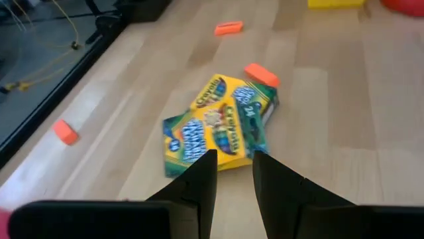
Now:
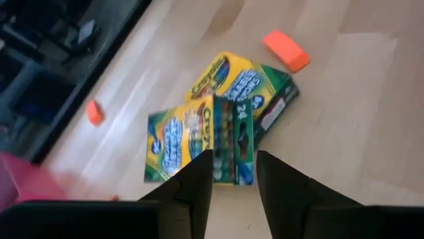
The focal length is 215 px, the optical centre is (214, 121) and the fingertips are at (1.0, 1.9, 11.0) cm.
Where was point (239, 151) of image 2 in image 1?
[252, 137]
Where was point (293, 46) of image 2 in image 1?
[269, 72]
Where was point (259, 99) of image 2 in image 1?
[257, 104]
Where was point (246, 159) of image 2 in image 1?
[259, 142]
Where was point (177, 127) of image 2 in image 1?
[197, 125]
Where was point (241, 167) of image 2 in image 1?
[257, 148]
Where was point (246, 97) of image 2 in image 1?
[247, 103]
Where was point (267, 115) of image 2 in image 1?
[265, 114]
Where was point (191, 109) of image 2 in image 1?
[210, 110]
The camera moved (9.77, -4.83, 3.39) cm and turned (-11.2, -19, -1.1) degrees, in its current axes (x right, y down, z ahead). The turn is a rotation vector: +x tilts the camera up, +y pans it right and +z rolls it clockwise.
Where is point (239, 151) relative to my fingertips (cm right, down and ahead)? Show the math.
Match in image 1: (252, 137)
Lens distortion: small
Corrected for the turn = (252, 137) rotated by (11.2, 19, 1.1) degrees = (334, 95)
Disparity in x = 334 − 239 = 95 px
Pixels from centre = 334 − 214 = 120 px
Depth = (focal length × move right − pixels from centre × move ahead) / disparity = (215 × 9.77 − 120 × 3.39) / 95 = (2100.55 − 406.8) / 95 = 1693.75 / 95 = 17.8 cm
Right of the camera = (x − centre x) × depth / focal length = (239 − 214) × 17.8 / 215 = 2.1 cm
Down from the camera = (y − centre y) × depth / focal length = (151 − 121) × 17.8 / 215 = 2.5 cm
Offset = (right, down, depth) − fingertips = (2.1, 2.5, 17.8) − (1.0, 1.9, 11.0) = (1.1, 0.6, 6.8) cm
Is that point where the fingertips would close? no
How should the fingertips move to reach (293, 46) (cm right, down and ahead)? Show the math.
Match in image 1: (269, 72)
Lens distortion: small
Corrected for the turn = (269, 72) rotated by (11.2, 19, 1.1) degrees = (366, 14)
Disparity in x = 366 − 293 = 73 px
Pixels from centre = 366 − 214 = 152 px
Depth = (focal length × move right − pixels from centre × move ahead) / disparity = (215 × 9.77 − 152 × 3.39) / 73 = (2100.55 − 515.28) / 73 = 1585.27 / 73 = 21.7 cm
Right of the camera ≈ 8.1 cm
Down from the camera ≈ -7.6 cm
Offset = (right, down, depth) − fingertips = (8.1, -7.6, 21.7) − (1.0, 1.9, 11.0) = (7.1, -9.5, 10.7) cm
Is that point where the fingertips would close? no
